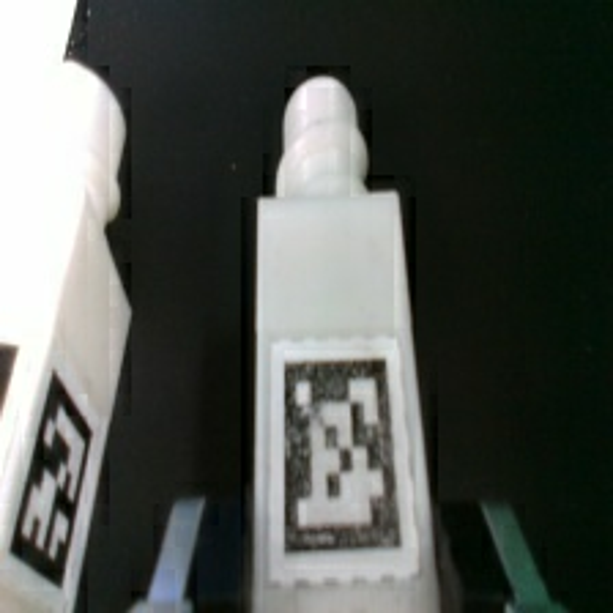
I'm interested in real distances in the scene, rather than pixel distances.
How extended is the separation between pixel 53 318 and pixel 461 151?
0.383 feet

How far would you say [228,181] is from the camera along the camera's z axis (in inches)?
5.21

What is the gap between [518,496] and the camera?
107 mm

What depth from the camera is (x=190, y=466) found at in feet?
0.348

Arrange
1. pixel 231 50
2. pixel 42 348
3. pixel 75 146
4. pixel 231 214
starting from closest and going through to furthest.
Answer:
pixel 42 348 < pixel 75 146 < pixel 231 214 < pixel 231 50

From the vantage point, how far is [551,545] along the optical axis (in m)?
0.103

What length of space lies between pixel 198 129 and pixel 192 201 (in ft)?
0.053

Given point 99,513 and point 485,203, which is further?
point 485,203

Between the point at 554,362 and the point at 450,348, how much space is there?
1.11 inches

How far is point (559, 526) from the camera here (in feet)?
0.344

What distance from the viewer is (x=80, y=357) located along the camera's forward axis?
87 mm

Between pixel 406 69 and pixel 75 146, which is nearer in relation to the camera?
pixel 75 146

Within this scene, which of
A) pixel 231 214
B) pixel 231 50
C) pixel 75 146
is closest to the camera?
pixel 75 146

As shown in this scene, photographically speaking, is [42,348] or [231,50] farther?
[231,50]

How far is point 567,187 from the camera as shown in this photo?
13.7 cm

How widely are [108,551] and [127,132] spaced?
0.239 feet

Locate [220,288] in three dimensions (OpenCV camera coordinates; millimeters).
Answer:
(-25, -2, 121)

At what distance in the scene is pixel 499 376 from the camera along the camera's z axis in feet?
0.382

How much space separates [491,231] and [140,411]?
103 mm

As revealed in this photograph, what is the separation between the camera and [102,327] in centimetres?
9.7

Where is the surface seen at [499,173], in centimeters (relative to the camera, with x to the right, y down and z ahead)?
(6.0, -2.3, 13.8)

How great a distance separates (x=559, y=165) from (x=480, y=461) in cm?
6.8

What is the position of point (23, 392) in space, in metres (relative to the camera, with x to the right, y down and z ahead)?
(-0.049, 0.009, 0.073)
